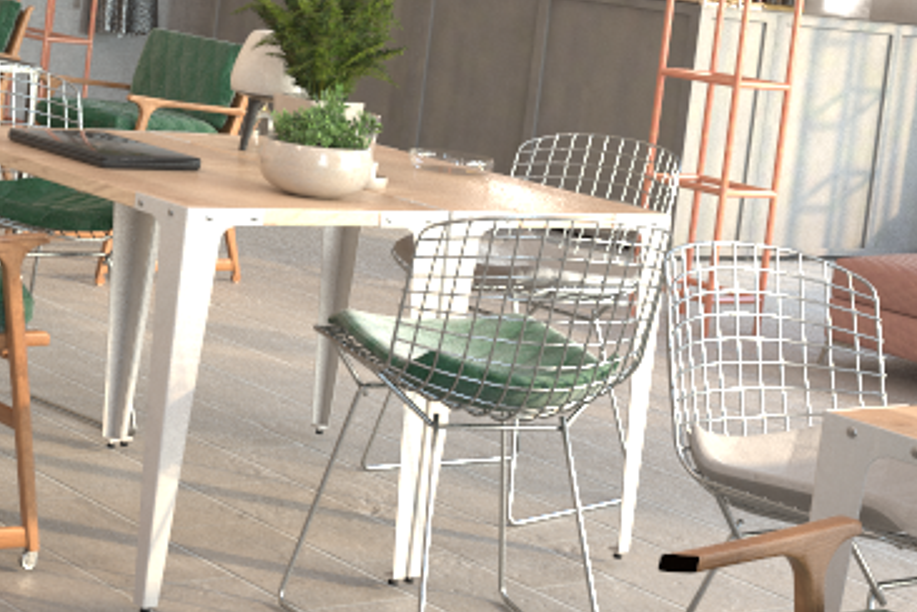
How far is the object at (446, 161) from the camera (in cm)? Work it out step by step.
Opposite edges: (409, 157), (492, 169)
True span ≈ 21.1 cm
Span in pixels = sqrt((492 - 409)^2 + (169 - 157)^2) = 84 px
Focal length ≈ 2220 px
Distance from the camera = focal length * true span / span in pixels = 2220 * 21.1 / 84 = 557.6 cm
